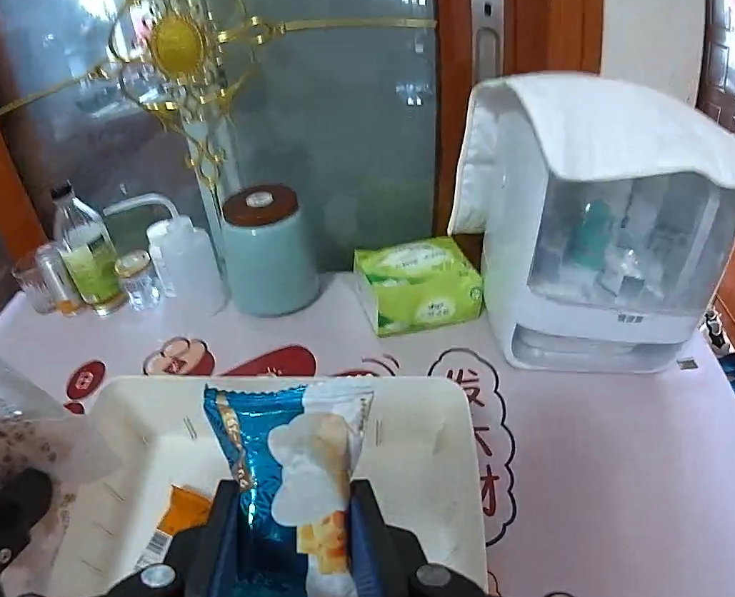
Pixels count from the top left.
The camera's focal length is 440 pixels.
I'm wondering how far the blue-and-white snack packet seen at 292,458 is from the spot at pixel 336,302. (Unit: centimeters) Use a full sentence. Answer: From the spot at pixel 336,302 to the blue-and-white snack packet seen at 292,458 it is 44.6 centimeters.
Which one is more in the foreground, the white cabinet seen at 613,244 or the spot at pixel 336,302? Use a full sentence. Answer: Out of the white cabinet seen at 613,244 and the spot at pixel 336,302, closest to the camera is the white cabinet seen at 613,244.
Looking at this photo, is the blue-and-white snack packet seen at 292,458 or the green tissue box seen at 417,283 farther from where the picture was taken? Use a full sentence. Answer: Between the blue-and-white snack packet seen at 292,458 and the green tissue box seen at 417,283, the one lying at greater depth is the green tissue box.
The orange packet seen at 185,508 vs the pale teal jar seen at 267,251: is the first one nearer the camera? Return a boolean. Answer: True
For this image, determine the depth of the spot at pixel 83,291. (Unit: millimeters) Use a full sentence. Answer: Along the camera's viewing axis, the spot at pixel 83,291 is 515 millimeters out.
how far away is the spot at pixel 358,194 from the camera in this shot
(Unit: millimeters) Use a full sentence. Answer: The estimated depth of the spot at pixel 358,194 from the camera is 573 millimeters.
